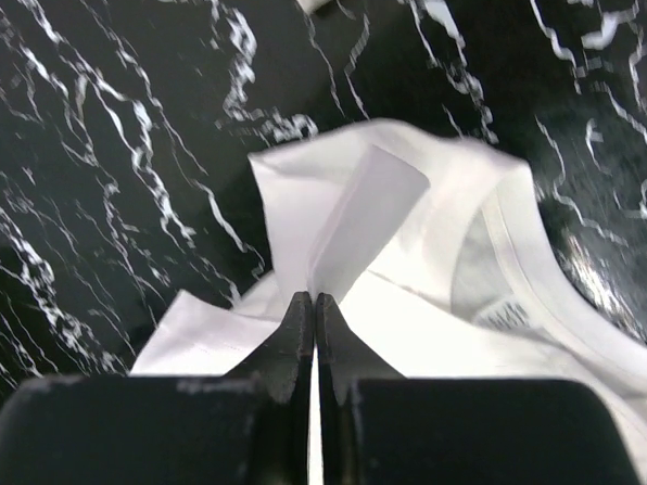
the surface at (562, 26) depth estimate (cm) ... 21.0
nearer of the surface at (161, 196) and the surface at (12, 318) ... surface at (161, 196)
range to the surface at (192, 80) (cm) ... 30.0
